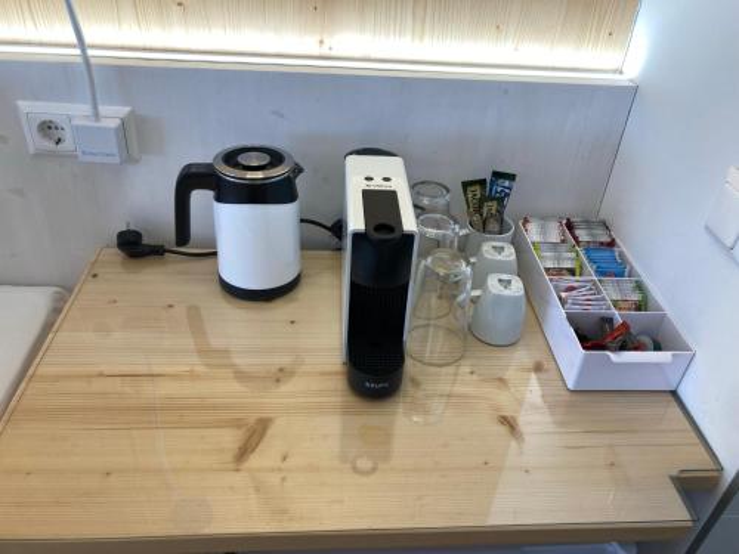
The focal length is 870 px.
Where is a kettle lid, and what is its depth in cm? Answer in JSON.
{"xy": [253, 163], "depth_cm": 105.4}
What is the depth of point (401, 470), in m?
0.930
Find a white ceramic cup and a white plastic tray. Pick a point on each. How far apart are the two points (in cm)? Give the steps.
White ceramic cup: pixel (500, 310), depth ≈ 106.6 cm
White plastic tray: pixel (590, 322), depth ≈ 106.9 cm
Gap in the image plane ≈ 11.2 cm
Depth gap = 106.9 − 106.6 = 0.3 cm
Total distance = √(gap in the image plane² + depth gap²) = √(11.2² + 0.3²) = 11.2 cm
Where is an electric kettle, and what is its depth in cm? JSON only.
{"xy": [249, 217], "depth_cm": 105.2}
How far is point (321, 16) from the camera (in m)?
1.121
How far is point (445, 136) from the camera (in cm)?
117.5
